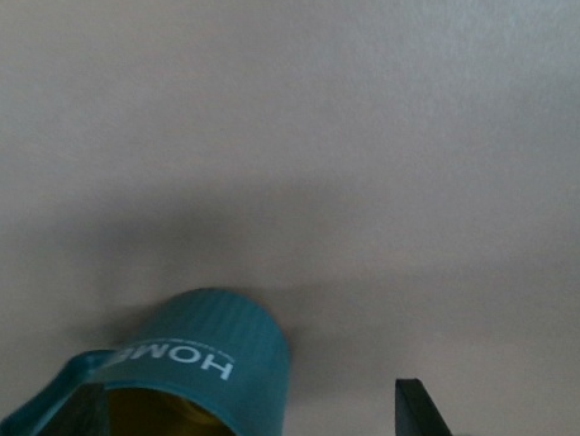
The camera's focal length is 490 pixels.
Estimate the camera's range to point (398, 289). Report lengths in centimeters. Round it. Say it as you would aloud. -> twenty-three centimetres
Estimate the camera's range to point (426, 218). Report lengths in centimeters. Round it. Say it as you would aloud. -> twenty-two centimetres
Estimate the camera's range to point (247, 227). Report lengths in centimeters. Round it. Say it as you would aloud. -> twenty-three centimetres
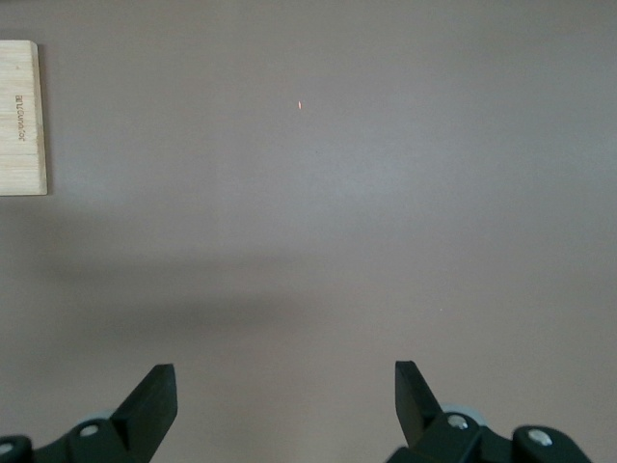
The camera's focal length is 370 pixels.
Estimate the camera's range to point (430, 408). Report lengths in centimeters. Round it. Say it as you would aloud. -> eleven centimetres
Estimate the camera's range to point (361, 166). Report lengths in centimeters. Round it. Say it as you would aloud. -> sixty-one centimetres
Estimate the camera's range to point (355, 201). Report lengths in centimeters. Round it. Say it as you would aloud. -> sixty-two centimetres
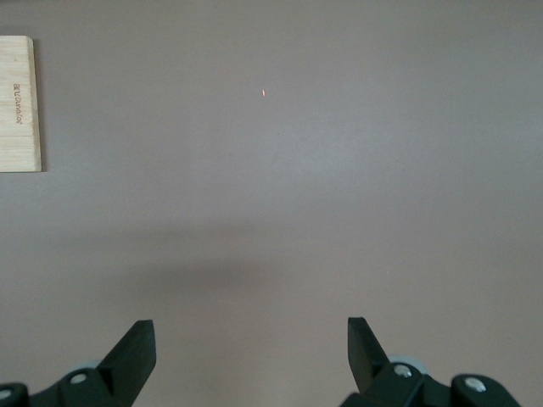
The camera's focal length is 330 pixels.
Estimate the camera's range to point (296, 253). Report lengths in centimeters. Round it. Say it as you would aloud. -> sixty-three centimetres
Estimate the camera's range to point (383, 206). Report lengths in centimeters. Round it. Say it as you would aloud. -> sixty-two centimetres
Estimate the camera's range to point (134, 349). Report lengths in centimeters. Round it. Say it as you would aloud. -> thirteen centimetres
